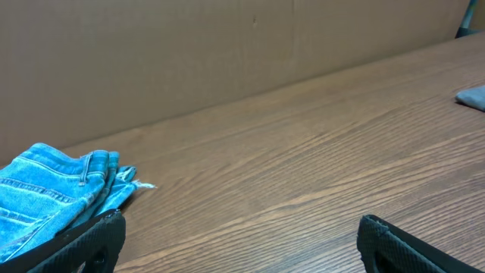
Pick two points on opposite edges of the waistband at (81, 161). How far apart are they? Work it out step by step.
Physical size ≈ 14.7 cm
Endpoints: (20, 155), (117, 166)
Size in the image = √((117 − 20)² + (166 − 155)²) = 98 px
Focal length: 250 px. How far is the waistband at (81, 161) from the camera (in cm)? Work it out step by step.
Depth = focal length × physical size / size in the image = 250 × 14.7 / 98 = 37.5 cm
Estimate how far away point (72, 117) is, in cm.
54.0
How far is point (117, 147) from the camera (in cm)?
52.9
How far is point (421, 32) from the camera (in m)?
0.749
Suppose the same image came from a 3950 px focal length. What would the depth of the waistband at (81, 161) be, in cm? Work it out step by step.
Depth = focal length × physical size / size in the image = 3950 × 14.7 / 98 = 592.5 cm
